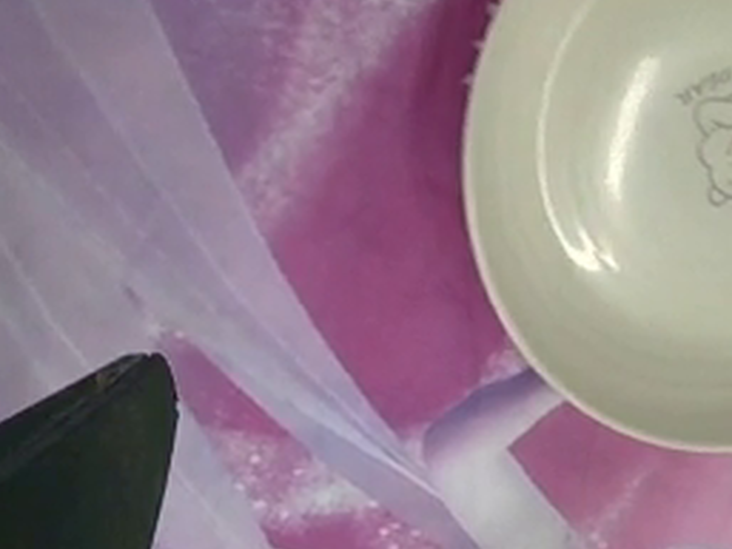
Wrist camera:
(1) which one is more distant point (18, 12) or point (673, 157)
Solution: point (673, 157)
(2) Please tell me the depth of point (690, 200) as seen from the camera.
Solution: 0.343 m
(3) Not the pixel distance, the real one: how far is point (465, 356) from point (18, 12)?
Solution: 0.160 m
(4) Compute the depth of point (363, 240) in camera coordinates.
Solution: 0.328 m
(5) What's the as-the-crow-flies distance from point (673, 157) to point (690, 200)?
Solution: 0.016 m
(6) Depth estimate for point (75, 106), please.
Solution: 0.302 m
(7) What's the distance to point (240, 456) from the camera position?
Solution: 0.340 m
